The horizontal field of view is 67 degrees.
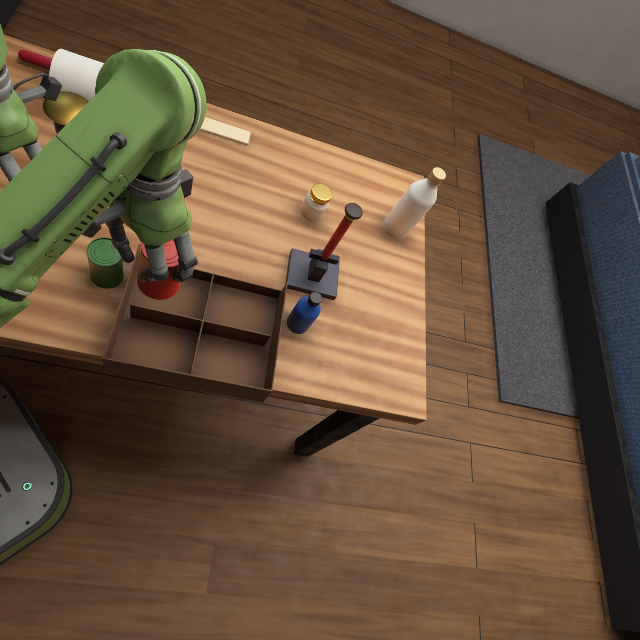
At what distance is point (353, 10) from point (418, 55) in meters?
0.472

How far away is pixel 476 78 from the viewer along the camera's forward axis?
3051 millimetres

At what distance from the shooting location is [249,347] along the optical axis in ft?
3.285

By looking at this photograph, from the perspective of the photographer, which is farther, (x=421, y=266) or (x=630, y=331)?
(x=630, y=331)

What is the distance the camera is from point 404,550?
168.6 cm

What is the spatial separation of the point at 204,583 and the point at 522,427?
139.7 cm

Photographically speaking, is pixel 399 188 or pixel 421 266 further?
pixel 399 188

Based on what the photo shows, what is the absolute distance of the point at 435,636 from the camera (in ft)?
5.262

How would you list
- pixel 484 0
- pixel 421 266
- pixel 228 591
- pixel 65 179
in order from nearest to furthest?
pixel 65 179
pixel 421 266
pixel 228 591
pixel 484 0

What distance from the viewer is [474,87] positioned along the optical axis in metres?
3.003

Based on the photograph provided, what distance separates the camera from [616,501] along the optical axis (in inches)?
73.30

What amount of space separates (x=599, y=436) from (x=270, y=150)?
1.747 meters

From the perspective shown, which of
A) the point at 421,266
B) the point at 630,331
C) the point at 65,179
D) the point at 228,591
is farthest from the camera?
the point at 630,331

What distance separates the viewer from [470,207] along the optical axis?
253.3 cm

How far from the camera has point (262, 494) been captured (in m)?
1.607

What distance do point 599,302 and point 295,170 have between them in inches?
65.73

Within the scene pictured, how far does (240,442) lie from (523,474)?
1.164m

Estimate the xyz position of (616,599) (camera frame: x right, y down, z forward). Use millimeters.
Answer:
(1085, 1023, 1773)

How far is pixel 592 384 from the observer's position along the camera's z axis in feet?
6.868

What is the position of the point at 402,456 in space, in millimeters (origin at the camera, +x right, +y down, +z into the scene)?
(311, 515, 1829)

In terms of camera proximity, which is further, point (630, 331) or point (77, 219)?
point (630, 331)

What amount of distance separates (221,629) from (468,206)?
2.149m

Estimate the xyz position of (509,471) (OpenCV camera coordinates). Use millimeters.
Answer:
(765, 612, 1956)
